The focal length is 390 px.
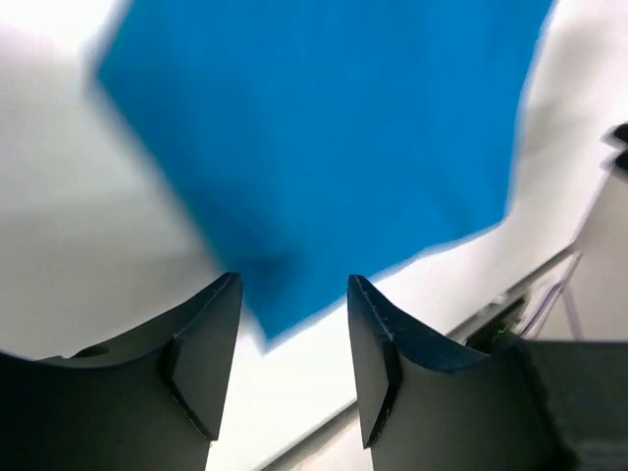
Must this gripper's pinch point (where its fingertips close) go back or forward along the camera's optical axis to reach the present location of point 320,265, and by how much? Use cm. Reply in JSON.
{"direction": "forward", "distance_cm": 7.1}

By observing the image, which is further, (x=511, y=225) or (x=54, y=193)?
(x=511, y=225)

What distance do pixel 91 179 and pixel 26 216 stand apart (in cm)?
2.2

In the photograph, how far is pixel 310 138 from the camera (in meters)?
0.17

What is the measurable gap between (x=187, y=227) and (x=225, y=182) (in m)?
0.02

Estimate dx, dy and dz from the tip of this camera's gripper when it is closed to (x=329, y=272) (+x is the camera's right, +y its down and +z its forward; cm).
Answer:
(1.9, 0.3, 8.0)

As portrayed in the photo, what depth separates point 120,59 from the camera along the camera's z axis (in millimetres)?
114

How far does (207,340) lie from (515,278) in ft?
1.79

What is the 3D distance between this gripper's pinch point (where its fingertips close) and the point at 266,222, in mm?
42

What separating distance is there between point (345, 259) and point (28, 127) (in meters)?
0.17

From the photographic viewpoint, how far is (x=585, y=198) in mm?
589

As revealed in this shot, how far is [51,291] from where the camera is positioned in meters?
0.14

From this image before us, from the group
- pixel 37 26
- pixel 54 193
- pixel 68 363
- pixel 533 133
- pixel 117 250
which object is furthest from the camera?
pixel 533 133

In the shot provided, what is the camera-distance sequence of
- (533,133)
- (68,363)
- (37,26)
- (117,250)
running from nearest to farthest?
(68,363) → (37,26) → (117,250) → (533,133)

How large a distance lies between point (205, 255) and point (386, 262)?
13.7cm

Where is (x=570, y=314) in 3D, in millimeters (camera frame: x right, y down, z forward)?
(525, 150, 758)

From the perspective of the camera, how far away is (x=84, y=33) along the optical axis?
0.11m

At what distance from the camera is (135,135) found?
12.7cm

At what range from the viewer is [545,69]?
295 millimetres

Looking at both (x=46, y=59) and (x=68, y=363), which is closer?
(x=68, y=363)

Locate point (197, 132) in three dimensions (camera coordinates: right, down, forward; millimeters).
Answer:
(-39, -39, 139)

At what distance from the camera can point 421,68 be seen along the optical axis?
195 mm

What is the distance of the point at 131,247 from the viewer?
5.76 inches

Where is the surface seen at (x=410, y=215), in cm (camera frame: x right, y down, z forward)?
(6.9, -1.6, 25.4)

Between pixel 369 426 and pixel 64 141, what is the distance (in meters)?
0.12

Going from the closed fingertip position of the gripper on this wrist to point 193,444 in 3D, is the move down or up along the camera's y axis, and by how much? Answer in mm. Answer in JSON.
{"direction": "down", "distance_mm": 32}

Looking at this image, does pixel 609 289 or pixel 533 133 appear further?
pixel 609 289
